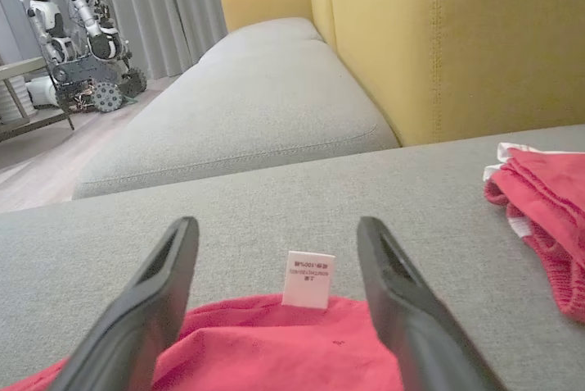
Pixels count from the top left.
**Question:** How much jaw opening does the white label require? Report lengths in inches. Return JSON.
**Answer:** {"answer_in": 1.0}

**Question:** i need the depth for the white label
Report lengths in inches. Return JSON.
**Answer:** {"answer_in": 8.9}

